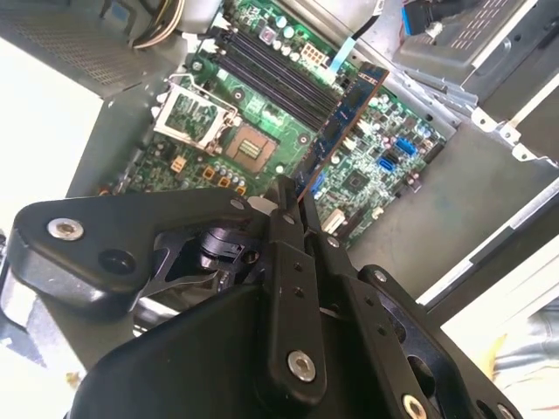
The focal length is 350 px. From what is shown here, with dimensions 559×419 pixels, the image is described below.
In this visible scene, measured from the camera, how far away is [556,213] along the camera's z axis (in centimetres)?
20.1

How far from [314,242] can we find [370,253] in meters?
0.254

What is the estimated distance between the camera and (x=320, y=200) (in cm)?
37.0

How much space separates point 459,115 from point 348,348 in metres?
0.292

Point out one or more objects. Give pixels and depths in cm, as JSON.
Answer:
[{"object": "ram", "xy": [345, 114], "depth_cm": 14.4}]

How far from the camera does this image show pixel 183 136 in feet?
1.065

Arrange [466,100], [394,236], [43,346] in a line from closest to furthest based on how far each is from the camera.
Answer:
[43,346], [466,100], [394,236]

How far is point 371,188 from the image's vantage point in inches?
14.31

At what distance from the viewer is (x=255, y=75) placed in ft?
1.006

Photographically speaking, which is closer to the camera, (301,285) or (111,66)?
(301,285)

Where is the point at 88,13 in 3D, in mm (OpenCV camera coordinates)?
(-162, -167, 291)

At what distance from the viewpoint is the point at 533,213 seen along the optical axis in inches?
8.08

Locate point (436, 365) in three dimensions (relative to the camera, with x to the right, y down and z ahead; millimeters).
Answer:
(42, 42, 91)

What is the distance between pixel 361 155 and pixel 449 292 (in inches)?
6.38

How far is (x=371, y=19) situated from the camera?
0.945 feet

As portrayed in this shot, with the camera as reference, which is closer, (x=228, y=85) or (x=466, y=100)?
(x=466, y=100)

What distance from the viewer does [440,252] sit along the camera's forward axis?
0.280m

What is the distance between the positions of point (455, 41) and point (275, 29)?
0.468 feet
